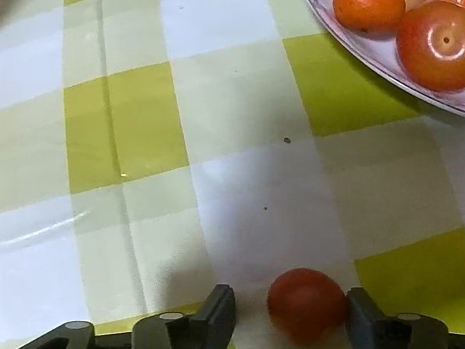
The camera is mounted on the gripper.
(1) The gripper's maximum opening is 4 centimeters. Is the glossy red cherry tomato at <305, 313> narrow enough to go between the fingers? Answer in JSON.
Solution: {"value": true}
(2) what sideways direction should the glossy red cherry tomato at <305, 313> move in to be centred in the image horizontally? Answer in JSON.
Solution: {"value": "left"}
